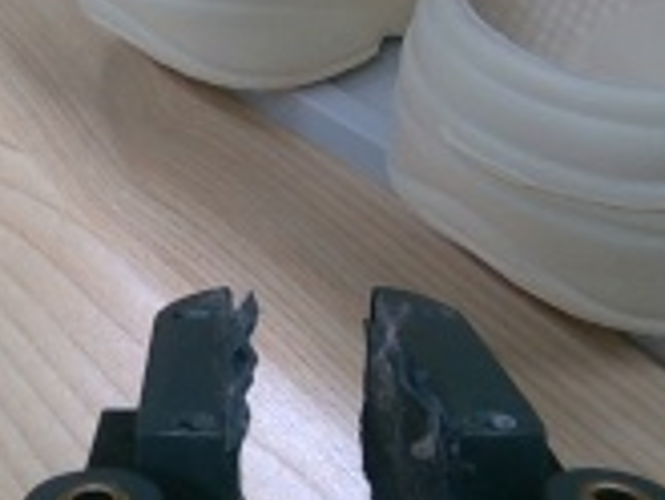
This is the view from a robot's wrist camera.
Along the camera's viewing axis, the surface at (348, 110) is 22 cm out.
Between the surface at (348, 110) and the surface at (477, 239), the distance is 7 cm.
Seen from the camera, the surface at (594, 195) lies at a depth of 15 cm.
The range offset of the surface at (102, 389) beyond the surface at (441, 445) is 10 cm.
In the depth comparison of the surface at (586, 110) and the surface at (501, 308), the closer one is the surface at (586, 110).
